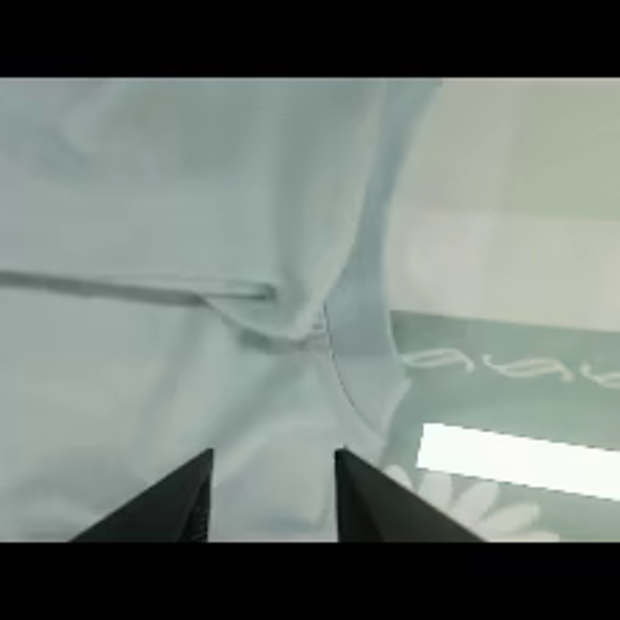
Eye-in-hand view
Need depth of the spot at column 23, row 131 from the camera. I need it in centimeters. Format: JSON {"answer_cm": 22.2}
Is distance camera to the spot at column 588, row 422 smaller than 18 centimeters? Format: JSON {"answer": false}
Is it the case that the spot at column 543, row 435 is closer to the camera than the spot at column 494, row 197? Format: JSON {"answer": false}
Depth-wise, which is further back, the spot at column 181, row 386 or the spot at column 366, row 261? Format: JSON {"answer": "spot at column 181, row 386"}
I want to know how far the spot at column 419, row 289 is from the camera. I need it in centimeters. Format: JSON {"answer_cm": 22.9}
